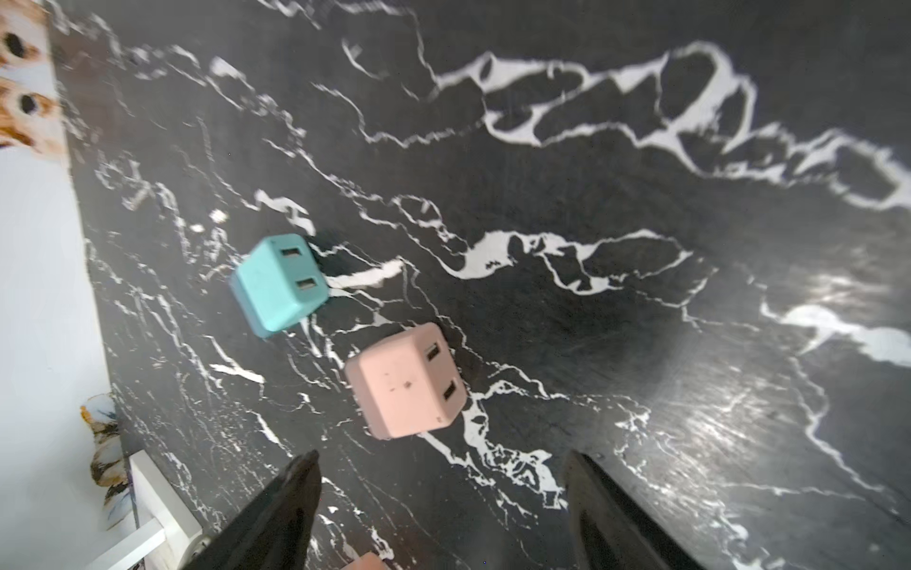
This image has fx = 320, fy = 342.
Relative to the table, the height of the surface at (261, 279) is 0.03 meters.
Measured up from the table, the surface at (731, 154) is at 0.00 meters.
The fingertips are 0.06 meters off the table.
